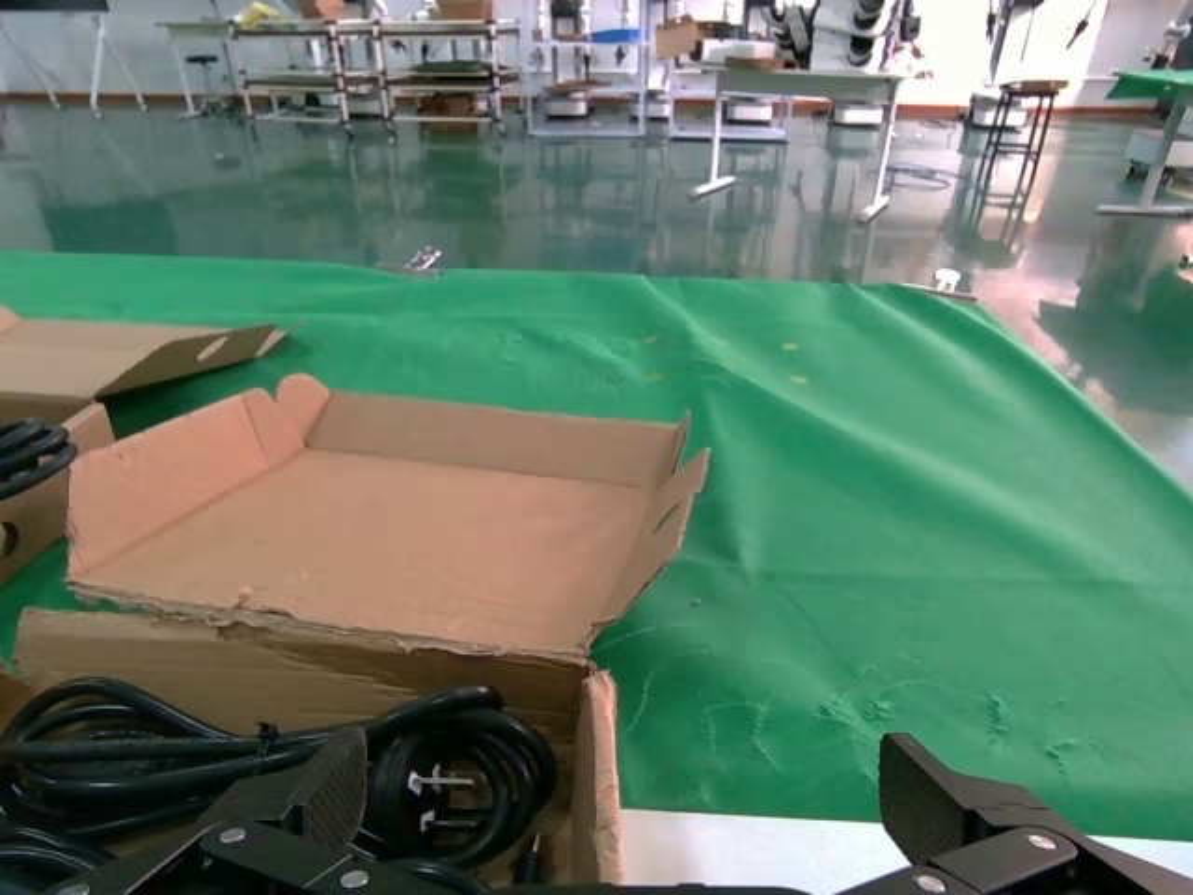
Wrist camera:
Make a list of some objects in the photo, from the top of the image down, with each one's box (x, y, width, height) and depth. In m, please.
- metal shelf rack: [522, 0, 129, 138]; 4.607 m
- white table: [0, 9, 147, 108]; 5.062 m
- open cardboard box: [654, 15, 45, 45]; 3.096 m
- metal shelf rack: [667, 62, 127, 82]; 4.562 m
- white table: [690, 67, 212, 155]; 2.736 m
- black stool: [977, 80, 91, 121]; 3.530 m
- green cloth: [0, 254, 1193, 583]; 0.392 m
- open cardboard box: [0, 308, 283, 276]; 0.501 m
- open cardboard box: [19, 377, 689, 505]; 0.333 m
- black power cable: [0, 418, 78, 82]; 0.316 m
- black power cable: [0, 679, 557, 188]; 0.227 m
- white table: [621, 809, 572, 86]; 0.243 m

